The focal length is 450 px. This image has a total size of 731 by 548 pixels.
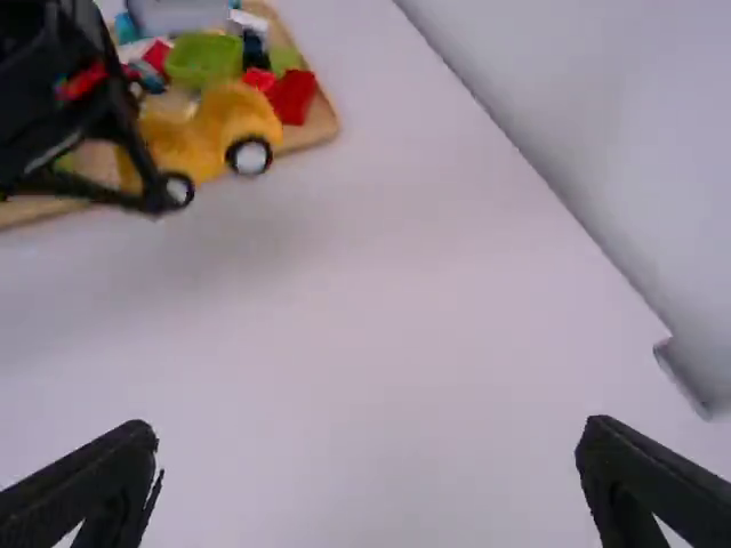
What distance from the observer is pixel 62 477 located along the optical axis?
0.223ft

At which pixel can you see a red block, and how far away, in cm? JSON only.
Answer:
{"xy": [294, 96], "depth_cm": 46.4}

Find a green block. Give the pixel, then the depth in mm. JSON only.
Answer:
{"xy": [206, 58], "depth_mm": 462}

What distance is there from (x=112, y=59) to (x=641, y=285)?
45.1 centimetres

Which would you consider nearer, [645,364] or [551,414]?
[551,414]

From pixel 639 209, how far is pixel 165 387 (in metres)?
0.426

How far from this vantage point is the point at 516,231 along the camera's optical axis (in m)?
0.426

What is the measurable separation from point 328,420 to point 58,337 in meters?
0.217

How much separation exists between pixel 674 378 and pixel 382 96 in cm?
40.2

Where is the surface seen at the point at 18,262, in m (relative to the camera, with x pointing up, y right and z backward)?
(0.015, -0.292, -0.372)

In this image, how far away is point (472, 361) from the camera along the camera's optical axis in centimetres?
35.6

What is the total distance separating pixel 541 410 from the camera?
0.339 metres

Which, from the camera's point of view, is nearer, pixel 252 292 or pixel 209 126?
pixel 209 126

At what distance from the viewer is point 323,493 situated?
0.299 metres

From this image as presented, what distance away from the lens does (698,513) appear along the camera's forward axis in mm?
62

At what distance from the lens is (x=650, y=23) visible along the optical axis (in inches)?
13.46

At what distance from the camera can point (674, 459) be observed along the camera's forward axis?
0.071 m

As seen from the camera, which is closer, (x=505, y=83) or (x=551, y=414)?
(x=551, y=414)

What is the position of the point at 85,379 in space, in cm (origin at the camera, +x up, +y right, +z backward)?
(-7.4, -20.7, -32.6)
